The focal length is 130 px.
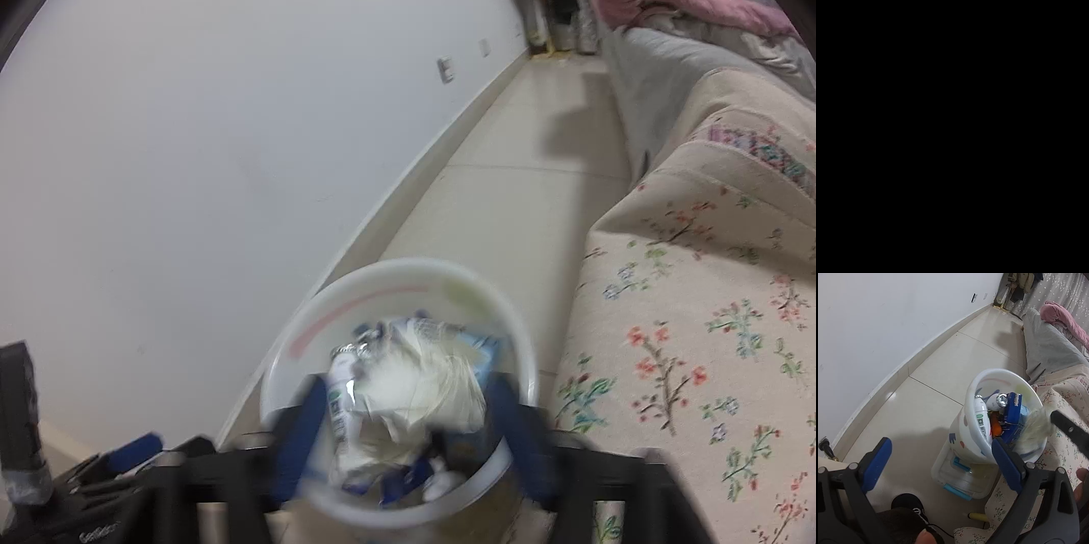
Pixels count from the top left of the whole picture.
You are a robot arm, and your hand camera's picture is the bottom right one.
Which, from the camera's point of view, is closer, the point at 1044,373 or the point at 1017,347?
the point at 1044,373

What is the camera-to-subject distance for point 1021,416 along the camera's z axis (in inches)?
8.41

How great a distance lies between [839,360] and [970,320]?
1.209 meters

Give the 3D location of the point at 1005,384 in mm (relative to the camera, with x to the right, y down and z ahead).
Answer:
(118, -53, 268)

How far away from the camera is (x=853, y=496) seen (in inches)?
1.40

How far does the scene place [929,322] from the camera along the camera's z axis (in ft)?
1.532

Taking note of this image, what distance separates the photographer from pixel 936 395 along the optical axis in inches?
21.42

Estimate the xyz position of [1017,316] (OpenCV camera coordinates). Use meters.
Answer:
(1.369, -1.839, 1.883)

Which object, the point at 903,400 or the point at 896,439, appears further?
the point at 903,400

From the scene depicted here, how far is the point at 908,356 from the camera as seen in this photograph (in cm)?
47.9

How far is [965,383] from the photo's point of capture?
24.22 inches

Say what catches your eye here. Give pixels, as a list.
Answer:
- clear lidded box (961, 478)
- bed (1071, 402)

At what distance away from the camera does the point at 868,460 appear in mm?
66

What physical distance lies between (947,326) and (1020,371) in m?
0.594

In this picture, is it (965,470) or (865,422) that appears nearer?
(965,470)

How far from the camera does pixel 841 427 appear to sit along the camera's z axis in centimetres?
28.4

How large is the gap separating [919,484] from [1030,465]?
404mm
